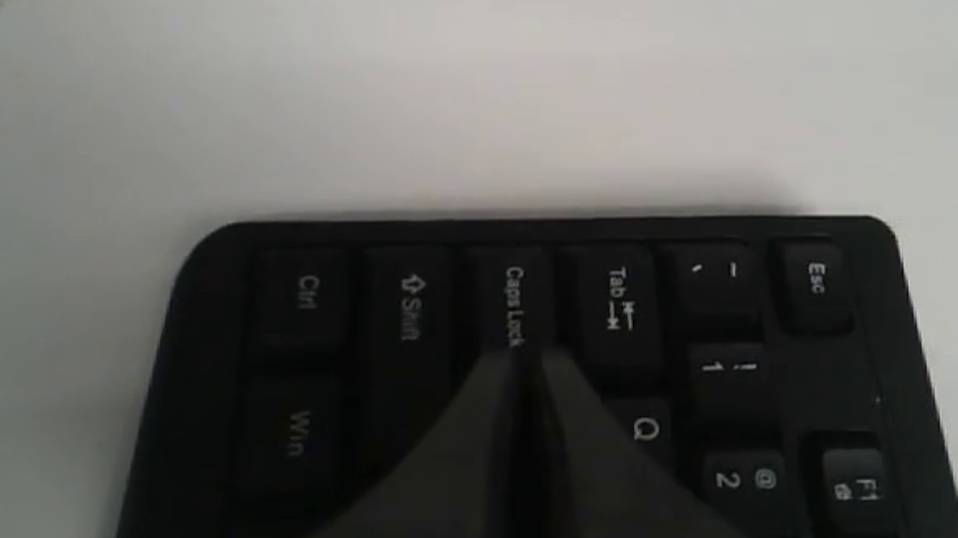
lateral correction for the keyboard at (749, 345) ... Right
the key at (407, 347) lateral offset ... Left by 0.8 inches
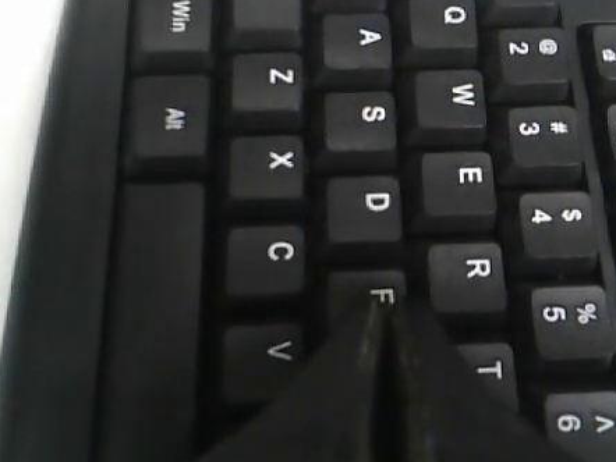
lateral correction for the keyboard at (326, 95) ... Left
the key at (174, 10) lateral offset ... Left by 1.8 inches
